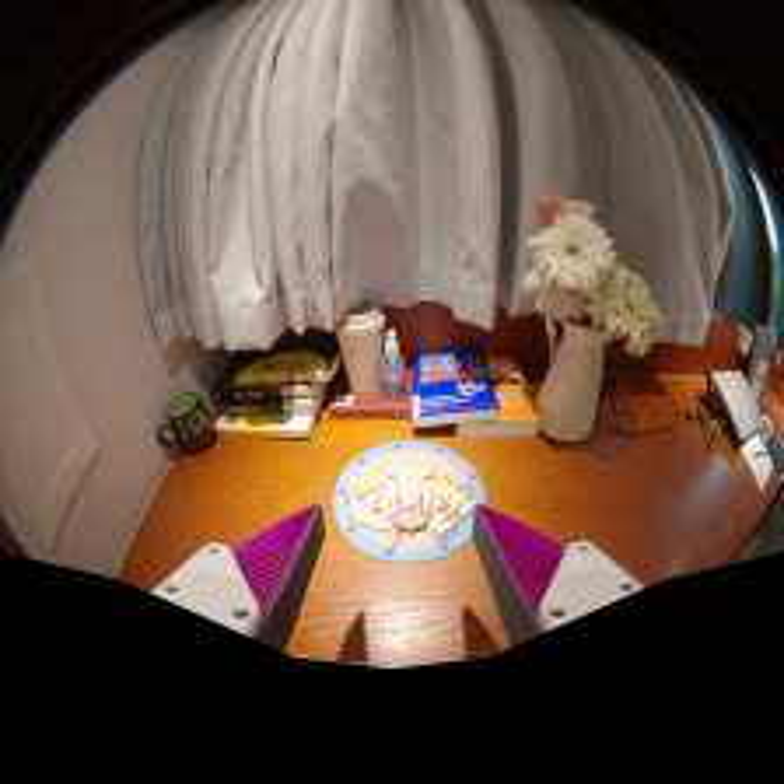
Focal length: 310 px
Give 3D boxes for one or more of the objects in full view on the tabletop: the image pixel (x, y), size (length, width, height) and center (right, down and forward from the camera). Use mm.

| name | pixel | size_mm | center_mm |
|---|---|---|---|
| round blue placemat | [397, 502] | [209, 206, 41] | [21, 136, 418] |

